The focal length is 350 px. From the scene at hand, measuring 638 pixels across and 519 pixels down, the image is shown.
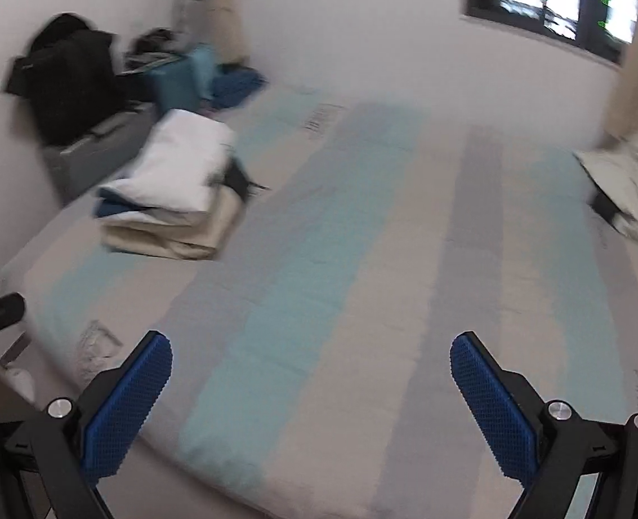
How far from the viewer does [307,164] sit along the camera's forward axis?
3.137ft

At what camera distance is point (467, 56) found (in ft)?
3.31

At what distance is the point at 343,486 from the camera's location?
1.207 ft

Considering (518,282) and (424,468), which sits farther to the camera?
(518,282)

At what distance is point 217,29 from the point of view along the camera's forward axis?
1221 mm

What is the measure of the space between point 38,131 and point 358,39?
1.27 metres

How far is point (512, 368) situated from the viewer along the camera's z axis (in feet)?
1.54

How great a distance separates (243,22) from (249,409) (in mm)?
1547

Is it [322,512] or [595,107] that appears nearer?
[322,512]

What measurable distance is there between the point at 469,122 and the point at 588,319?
35.22 inches

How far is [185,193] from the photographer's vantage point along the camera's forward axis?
23.47 inches

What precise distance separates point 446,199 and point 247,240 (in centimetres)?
48.4

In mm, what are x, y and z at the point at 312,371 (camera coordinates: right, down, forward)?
(-9, 162, 489)

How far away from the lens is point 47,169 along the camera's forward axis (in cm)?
98.2

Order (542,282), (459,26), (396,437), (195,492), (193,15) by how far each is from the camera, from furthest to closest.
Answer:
1. (193,15)
2. (459,26)
3. (195,492)
4. (542,282)
5. (396,437)

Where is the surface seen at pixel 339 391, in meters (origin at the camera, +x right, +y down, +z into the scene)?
(0.029, 0.184, 0.465)

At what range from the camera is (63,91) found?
0.81 metres

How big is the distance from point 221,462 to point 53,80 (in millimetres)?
1163

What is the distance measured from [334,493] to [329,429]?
8.9 centimetres

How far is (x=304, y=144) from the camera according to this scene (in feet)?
3.46

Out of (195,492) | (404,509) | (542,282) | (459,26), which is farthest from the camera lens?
(459,26)

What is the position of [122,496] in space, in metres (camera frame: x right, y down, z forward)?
(-0.545, 0.671, 0.701)

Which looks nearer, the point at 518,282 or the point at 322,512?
the point at 322,512
